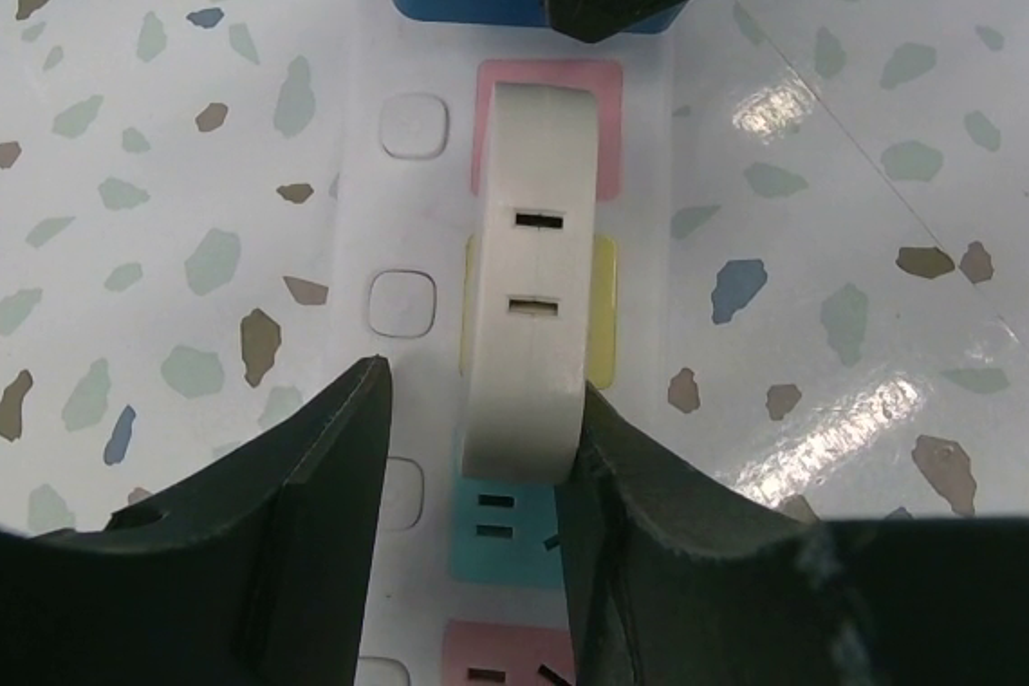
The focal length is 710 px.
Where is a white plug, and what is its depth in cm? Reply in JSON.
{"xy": [540, 163], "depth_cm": 11.1}
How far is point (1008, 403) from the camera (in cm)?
17.1
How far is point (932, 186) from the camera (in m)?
0.181
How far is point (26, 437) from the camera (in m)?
0.194
